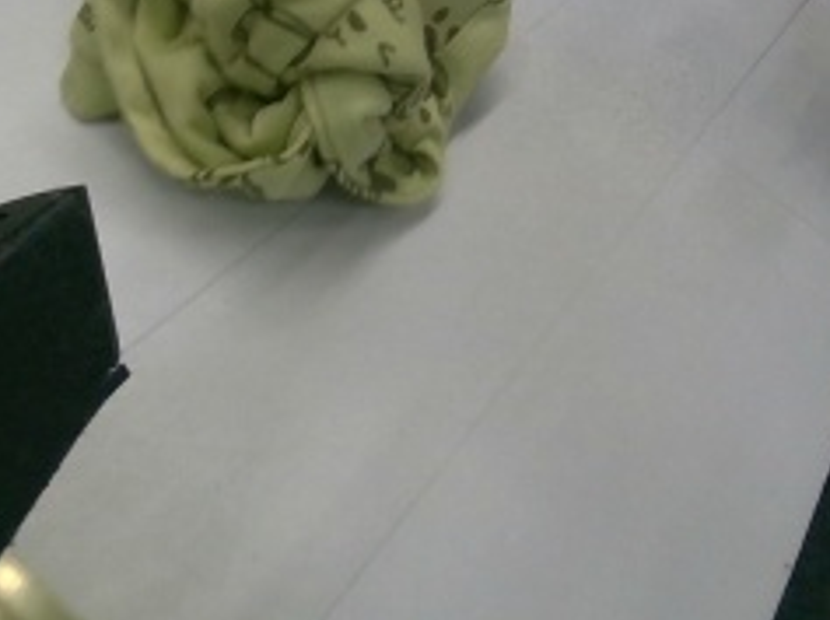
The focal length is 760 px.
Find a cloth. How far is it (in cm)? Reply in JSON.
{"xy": [292, 26], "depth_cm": 20.9}
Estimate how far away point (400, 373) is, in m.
0.24
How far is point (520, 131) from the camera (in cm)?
31.5
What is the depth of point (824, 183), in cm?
35.8
